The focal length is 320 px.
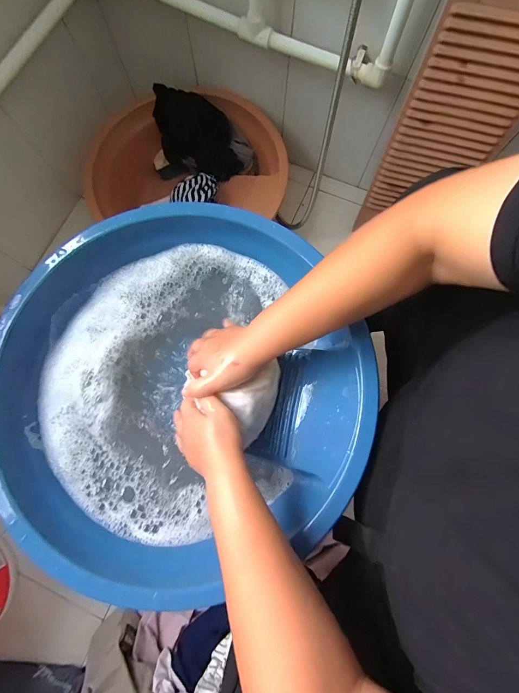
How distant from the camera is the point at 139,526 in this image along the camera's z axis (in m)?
0.412

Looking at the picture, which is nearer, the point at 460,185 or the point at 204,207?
the point at 460,185

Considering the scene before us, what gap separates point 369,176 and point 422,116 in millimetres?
342

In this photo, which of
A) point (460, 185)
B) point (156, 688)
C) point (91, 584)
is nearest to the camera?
point (460, 185)

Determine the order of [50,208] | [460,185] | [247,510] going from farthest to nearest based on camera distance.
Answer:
[50,208], [247,510], [460,185]

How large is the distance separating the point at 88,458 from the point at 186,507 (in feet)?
0.489

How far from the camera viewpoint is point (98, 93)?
2.791ft

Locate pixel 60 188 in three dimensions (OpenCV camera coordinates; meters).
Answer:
(-0.522, -0.414, 0.833)

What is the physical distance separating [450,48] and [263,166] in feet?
1.524

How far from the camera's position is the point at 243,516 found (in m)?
0.289

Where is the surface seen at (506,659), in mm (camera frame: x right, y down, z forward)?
(121, 154, 156)

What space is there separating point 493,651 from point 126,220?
0.542m

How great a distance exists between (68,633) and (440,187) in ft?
3.474

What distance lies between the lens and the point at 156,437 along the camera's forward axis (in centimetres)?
45.5

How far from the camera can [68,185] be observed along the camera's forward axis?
841mm

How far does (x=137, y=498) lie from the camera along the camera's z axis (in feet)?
1.382

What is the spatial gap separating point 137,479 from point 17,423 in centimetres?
17.3

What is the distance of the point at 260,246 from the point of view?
46.2 cm

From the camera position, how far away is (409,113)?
59.3 cm

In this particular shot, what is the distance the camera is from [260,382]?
15.34 inches

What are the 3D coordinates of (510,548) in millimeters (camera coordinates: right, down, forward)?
(133, 107, 169)

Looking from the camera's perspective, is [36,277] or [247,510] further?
[36,277]
